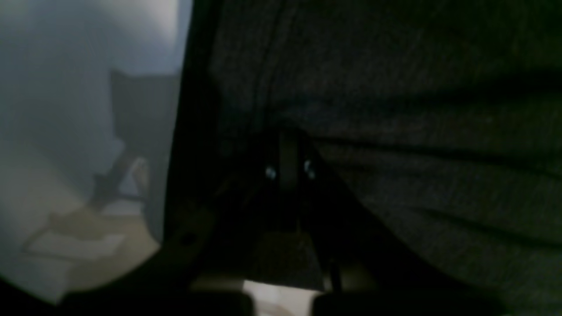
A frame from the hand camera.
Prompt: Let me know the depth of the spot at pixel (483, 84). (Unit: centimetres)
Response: 10.3 centimetres

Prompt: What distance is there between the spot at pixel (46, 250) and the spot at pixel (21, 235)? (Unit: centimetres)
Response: 1.7 centimetres

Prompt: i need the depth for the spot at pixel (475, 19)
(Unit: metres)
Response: 0.094 metres

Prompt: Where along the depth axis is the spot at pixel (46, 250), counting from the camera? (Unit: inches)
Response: 5.6 inches

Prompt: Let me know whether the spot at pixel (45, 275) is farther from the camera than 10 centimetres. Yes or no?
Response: yes

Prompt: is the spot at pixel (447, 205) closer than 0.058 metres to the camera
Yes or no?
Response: no

